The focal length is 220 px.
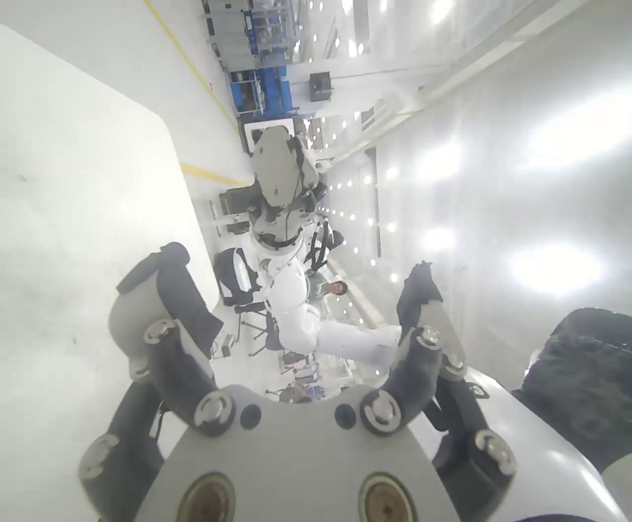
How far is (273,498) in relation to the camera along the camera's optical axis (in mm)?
46

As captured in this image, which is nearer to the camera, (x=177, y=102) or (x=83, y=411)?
(x=83, y=411)

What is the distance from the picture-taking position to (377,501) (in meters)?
0.046

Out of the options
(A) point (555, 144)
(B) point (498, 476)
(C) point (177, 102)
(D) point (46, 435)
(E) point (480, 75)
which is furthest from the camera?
(E) point (480, 75)

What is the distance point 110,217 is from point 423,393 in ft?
1.673

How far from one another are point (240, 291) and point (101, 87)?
235.4 cm

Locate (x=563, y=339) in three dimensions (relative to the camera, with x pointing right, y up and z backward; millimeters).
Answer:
(501, -155, -425)

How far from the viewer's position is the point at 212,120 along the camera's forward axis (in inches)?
137.33

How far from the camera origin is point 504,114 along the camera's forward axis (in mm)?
3469

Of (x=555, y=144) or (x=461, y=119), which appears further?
(x=461, y=119)

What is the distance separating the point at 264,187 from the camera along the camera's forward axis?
0.615 ft

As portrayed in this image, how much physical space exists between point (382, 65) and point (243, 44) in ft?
9.581

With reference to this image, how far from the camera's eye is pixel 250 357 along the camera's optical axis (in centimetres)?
339.7

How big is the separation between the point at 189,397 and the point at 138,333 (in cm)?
3.3

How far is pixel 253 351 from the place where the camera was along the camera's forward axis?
359.0 cm

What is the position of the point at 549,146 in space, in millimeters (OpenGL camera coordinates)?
(3385, 1555, -3035)

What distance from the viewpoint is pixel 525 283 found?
347.9 centimetres

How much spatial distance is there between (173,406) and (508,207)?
4.909 meters

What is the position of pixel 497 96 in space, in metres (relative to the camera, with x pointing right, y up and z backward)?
(3.116, 2.618, -3.543)

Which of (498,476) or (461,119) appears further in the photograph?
(461,119)

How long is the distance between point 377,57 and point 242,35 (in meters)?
2.817

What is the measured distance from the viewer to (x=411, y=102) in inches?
194.88

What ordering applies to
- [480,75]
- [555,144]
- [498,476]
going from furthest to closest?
[480,75] → [555,144] → [498,476]
